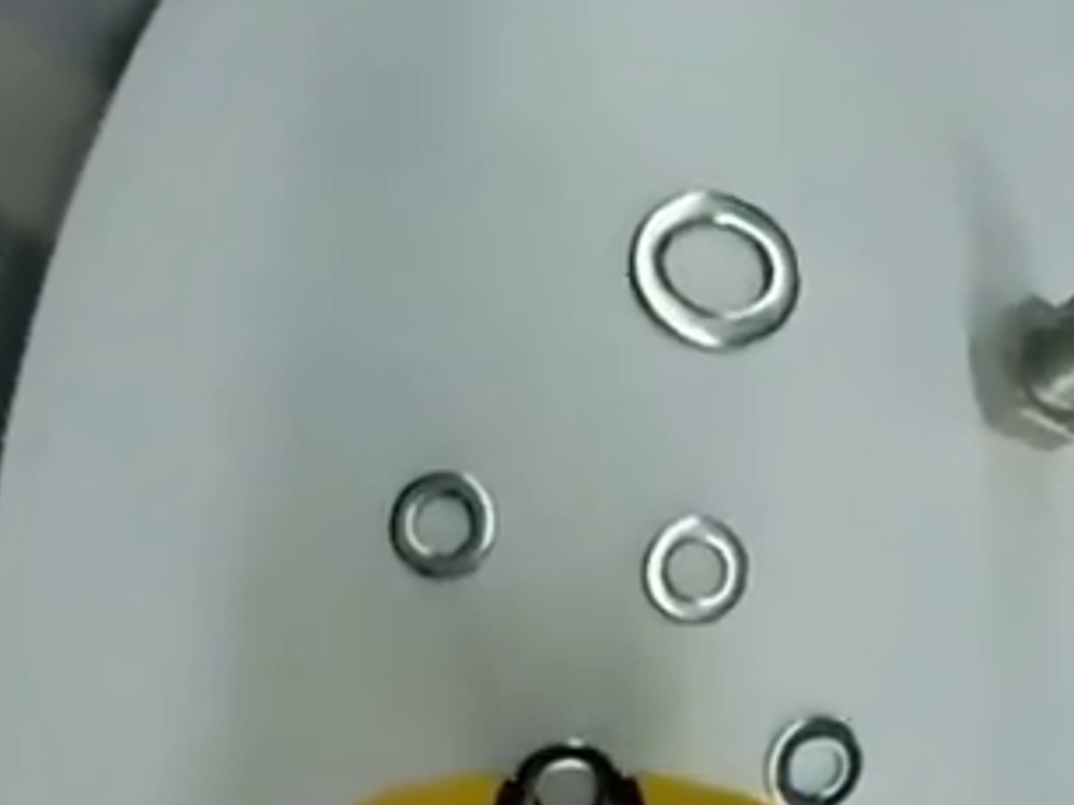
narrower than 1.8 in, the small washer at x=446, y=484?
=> Yes.
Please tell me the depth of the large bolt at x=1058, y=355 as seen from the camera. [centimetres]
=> 11.6 cm from the camera.
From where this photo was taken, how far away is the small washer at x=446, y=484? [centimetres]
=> 13.3 cm or so.
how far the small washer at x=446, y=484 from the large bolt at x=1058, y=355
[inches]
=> They're about 4.7 in apart.
